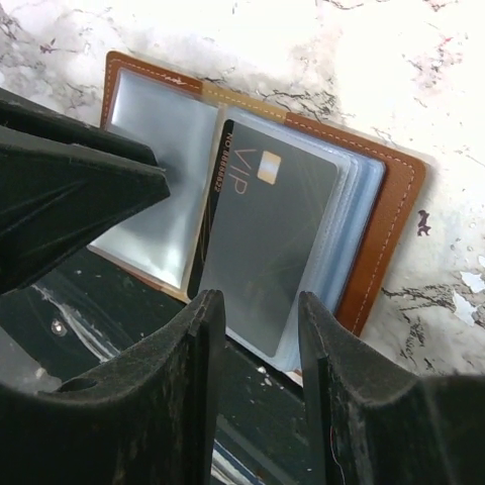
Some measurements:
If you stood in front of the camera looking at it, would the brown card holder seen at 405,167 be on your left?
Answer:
Yes
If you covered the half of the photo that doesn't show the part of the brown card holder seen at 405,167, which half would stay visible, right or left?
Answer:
Right
